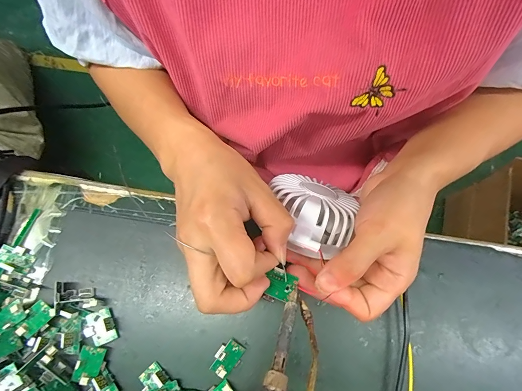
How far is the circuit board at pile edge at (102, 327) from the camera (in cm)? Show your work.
Edges: (92, 312), (104, 344)
Real size ≈ 3.2 cm
Apparent size = √((104 − 92)² + (344 − 312)²) = 34 px
Focal length ≈ 300 px
Distance from the camera = focal length × real size ÷ apparent size = 300 × 3.2 ÷ 34 = 28.2 cm
